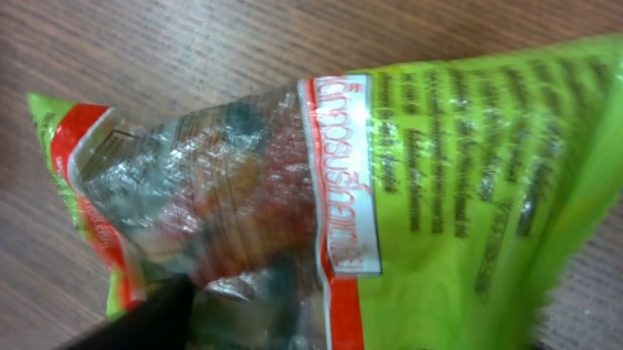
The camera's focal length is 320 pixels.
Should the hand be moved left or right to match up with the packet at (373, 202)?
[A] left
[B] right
B
